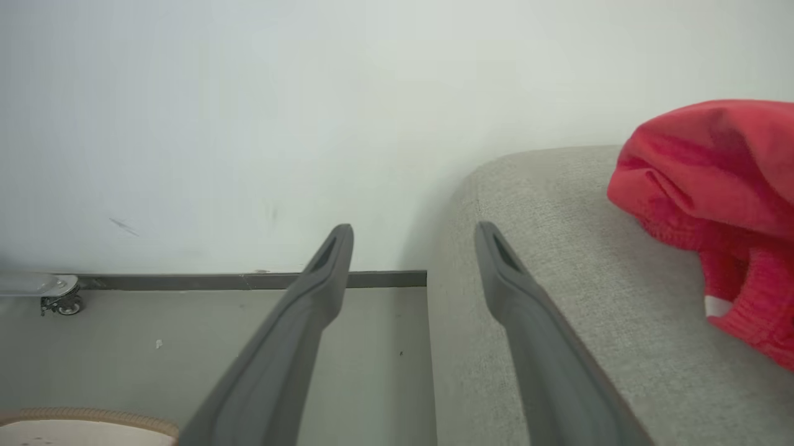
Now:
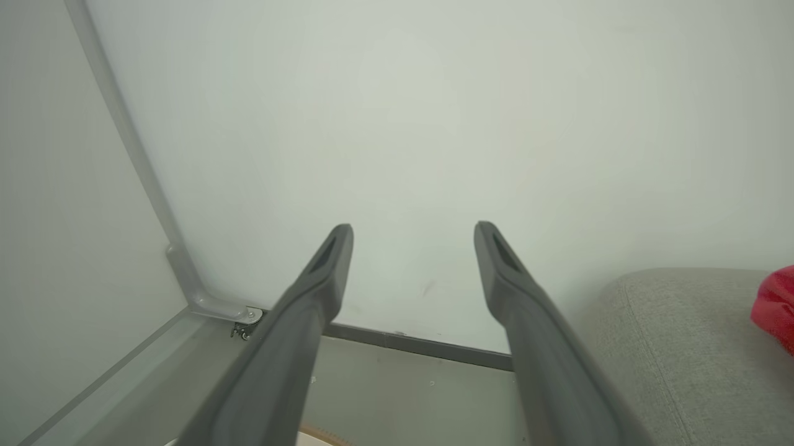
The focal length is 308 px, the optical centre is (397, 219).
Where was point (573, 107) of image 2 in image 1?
out of view
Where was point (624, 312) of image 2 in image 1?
[472, 209]
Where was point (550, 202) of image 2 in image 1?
[391, 79]
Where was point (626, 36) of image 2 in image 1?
out of view
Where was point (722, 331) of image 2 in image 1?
[574, 216]
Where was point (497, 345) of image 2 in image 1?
[369, 265]
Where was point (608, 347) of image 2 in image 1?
[454, 253]
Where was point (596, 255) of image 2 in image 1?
[453, 148]
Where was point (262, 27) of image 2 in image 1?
out of view
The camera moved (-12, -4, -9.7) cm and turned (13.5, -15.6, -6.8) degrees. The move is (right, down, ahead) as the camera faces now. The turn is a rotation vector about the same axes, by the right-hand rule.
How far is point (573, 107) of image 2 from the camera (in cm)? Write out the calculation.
Same point in image 1: out of view, so can't triangulate
Depth ≈ 37.7 cm
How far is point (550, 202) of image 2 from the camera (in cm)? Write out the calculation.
Same point in image 1: (391, 79)
Lens distortion: small
Without the rotation = (391, 79) rotated by (-13.5, 15.6, 6.8) degrees = (486, 161)
Disparity in x = 486 - 550 = -64 px
Pixels from centre = 486 - 397 = 89 px
Depth = (focal length * move right - pixels from centre * move ahead) / disparity = (308 * (-12) - 89 * (-9.7)) / (-64) = (-3696 - (-863.3)) / (-64) = -2832.7 / (-64) = 44.3 cm
